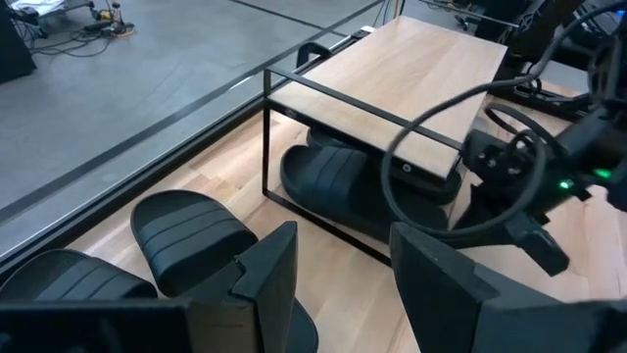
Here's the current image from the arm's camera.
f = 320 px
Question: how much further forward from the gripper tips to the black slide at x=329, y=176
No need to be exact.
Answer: Approximately 30 centimetres.

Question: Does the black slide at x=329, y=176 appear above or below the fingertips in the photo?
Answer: In the photo, the black slide at x=329, y=176 is above the fingertips.

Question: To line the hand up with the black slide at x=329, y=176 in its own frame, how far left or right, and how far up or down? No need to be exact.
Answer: Right by 1 centimetre; down by 8 centimetres.

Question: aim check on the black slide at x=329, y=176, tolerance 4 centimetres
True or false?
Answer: False.

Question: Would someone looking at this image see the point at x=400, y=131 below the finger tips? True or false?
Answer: False.

